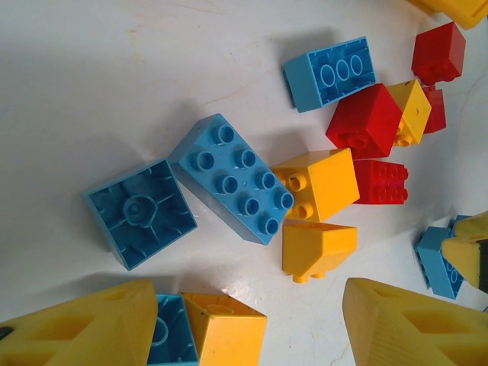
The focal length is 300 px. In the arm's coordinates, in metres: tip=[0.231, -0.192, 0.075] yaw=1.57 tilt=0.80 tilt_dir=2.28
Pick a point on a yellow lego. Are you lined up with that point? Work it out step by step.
Yellow lego: at (227, 329)
Spot straight below the gripper: (170, 261)
Gap right in the picture ~ 0.012 m
Gap up in the picture ~ -0.025 m
Picture right, in the arm's axes = (cos(yaw), sin(yaw)) = (cos(1.57), sin(1.57)) = (0.001, 1.000)
Picture up, in the arm's axes = (-sin(yaw), cos(yaw)) = (-1.000, 0.001)
Move = gap right * picture right + gap up * picture up = 0.012 * (0.001, 1.000) + (-0.025) * (-1.000, 0.001) = (0.025, 0.012) m
Goal = tip + move = (0.231, -0.192) + (0.025, 0.012) = (0.256, -0.180) m
Length of the move = sqrt(0.025**2 + 0.012**2) = 0.028 m
Lined up (within 0.02 m)? 0.028 >= 0.02, so no
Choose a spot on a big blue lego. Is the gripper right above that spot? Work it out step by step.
Big blue lego: at (141, 210)
Spot straight below the gripper: (170, 261)
Gap right in the picture ~ -0.018 m
Gap up in the picture ~ 0.025 m
Picture right, in the arm's axes = (cos(yaw), sin(yaw)) = (cos(1.57), sin(1.57)) = (0.001, 1.000)
Picture up, in the arm's axes = (-sin(yaw), cos(yaw)) = (-1.000, 0.001)
Move = gap right * picture right + gap up * picture up = -0.018 * (0.001, 1.000) + 0.025 * (-1.000, 0.001) = (-0.025, -0.018) m
Goal = tip + move = (0.231, -0.192) + (-0.025, -0.018) = (0.206, -0.210) m
Length of the move = sqrt((-0.025)**2 + (-0.018)**2) = 0.031 m
Lined up (within 0.02 m)? 0.031 >= 0.02, so no
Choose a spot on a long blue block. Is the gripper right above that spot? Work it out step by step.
Long blue block: at (212, 160)
Spot straight below the gripper: (170, 261)
Gap right in the picture ~ 0.009 m
Gap up in the picture ~ 0.046 m
Picture right, in the arm's axes = (cos(yaw), sin(yaw)) = (cos(1.57), sin(1.57)) = (0.001, 1.000)
Picture up, in the arm's axes = (-sin(yaw), cos(yaw)) = (-1.000, 0.001)
Move = gap right * picture right + gap up * picture up = 0.009 * (0.001, 1.000) + 0.046 * (-1.000, 0.001) = (-0.046, 0.009) m
Goal = tip + move = (0.231, -0.192) + (-0.046, 0.009) = (0.185, -0.183) m
Length of the move = sqrt((-0.046)**2 + 0.009**2) = 0.047 m
Lined up (within 0.02 m)? 0.047 >= 0.02, so no
